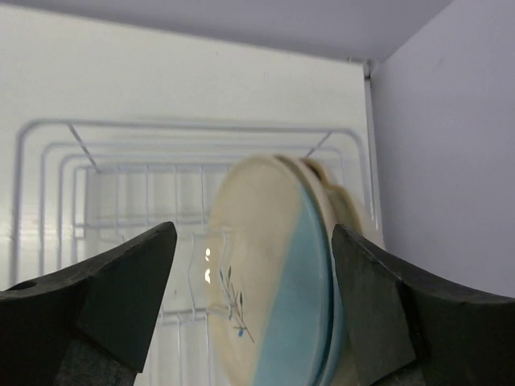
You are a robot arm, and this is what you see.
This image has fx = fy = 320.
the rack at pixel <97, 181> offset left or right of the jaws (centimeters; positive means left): 18.0
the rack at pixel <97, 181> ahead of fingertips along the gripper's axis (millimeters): 149
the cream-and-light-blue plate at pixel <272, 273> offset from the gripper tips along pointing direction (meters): 0.025
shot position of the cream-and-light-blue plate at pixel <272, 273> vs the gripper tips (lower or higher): lower
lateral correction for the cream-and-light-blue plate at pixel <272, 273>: right
